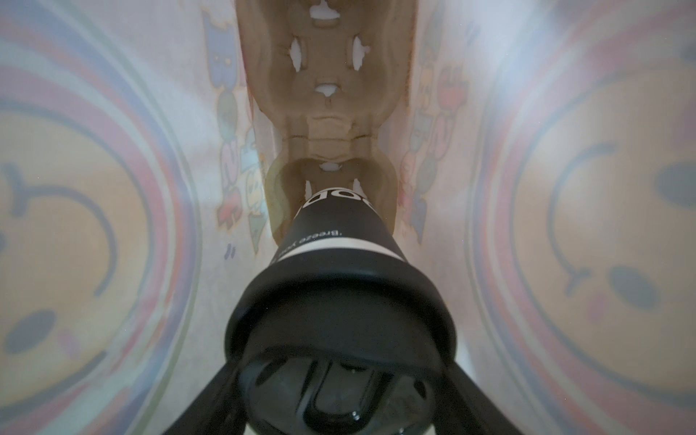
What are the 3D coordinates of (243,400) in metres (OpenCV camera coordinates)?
(-0.027, 0.049, 0.070)

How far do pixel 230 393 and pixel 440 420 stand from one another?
2.64 inches

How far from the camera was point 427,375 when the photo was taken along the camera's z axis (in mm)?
65

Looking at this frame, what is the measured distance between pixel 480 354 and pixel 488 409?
0.277 ft

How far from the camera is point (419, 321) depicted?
73 mm

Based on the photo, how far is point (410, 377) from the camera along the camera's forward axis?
6.4 centimetres

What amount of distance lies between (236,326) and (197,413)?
2.1 centimetres

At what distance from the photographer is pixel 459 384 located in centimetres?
7.2

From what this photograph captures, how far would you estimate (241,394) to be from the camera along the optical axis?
0.227ft

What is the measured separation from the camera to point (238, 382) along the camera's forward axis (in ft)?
0.230

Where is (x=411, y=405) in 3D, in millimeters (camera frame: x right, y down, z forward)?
(21, 50, 69)

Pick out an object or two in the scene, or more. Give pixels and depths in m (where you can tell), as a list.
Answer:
- paper bag [105, 233]
- lidded cup [339, 241]: 0.083 m

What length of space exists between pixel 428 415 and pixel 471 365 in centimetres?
8.9

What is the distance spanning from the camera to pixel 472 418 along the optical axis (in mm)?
63

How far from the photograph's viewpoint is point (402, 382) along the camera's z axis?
0.065 meters
